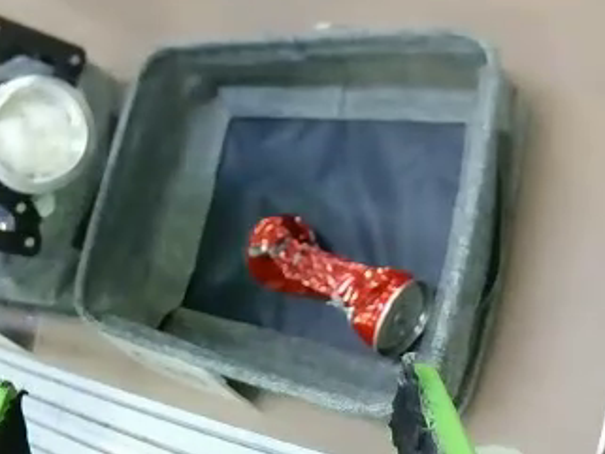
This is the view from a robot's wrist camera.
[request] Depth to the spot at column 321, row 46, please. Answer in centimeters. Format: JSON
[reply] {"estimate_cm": 44.4}
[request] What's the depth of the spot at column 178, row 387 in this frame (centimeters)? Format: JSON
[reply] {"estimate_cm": 52.9}
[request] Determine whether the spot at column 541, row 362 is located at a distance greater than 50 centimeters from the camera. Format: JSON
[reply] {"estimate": false}
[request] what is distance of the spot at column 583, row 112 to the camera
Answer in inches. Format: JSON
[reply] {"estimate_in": 16.4}
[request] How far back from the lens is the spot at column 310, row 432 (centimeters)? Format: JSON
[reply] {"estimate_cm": 46.2}
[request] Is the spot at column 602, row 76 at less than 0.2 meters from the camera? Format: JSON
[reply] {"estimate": false}
